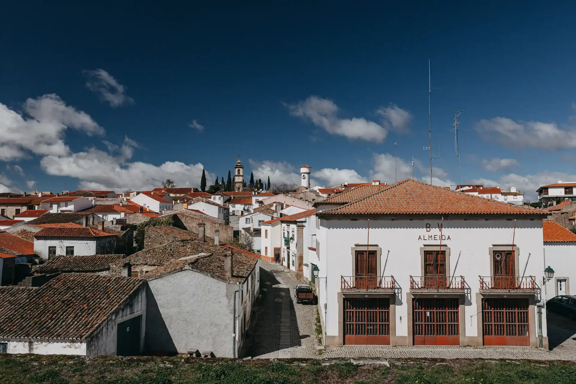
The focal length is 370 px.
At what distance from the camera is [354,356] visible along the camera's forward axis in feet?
52.6

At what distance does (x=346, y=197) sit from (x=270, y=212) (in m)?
33.2

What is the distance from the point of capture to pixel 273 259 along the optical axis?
147 feet

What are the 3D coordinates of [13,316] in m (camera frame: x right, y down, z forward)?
(-10.23, 4.64, 13.73)

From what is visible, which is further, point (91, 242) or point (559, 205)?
point (559, 205)

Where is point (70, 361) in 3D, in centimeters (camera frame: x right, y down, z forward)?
(-581, 453, 983)

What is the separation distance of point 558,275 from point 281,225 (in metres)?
26.2

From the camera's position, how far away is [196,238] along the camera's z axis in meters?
32.1

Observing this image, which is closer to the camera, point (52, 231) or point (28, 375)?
point (28, 375)

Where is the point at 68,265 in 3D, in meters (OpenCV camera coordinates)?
(-14.77, 4.96, 24.80)

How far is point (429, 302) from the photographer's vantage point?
17.5 metres

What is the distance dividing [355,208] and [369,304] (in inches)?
182

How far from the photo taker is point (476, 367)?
10016 mm

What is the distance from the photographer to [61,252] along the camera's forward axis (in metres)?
30.4

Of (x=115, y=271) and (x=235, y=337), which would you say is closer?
(x=235, y=337)

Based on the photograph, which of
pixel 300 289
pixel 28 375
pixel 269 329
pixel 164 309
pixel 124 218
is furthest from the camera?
pixel 124 218

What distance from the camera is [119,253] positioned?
1383 inches

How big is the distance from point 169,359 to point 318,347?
9.48m

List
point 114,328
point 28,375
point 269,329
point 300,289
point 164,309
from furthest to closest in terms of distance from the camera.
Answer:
1. point 300,289
2. point 269,329
3. point 164,309
4. point 114,328
5. point 28,375

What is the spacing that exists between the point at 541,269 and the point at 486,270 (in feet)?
8.53

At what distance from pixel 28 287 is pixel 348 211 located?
47.7ft

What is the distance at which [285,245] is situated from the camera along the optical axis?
41.4 metres

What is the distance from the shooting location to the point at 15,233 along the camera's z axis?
120 ft
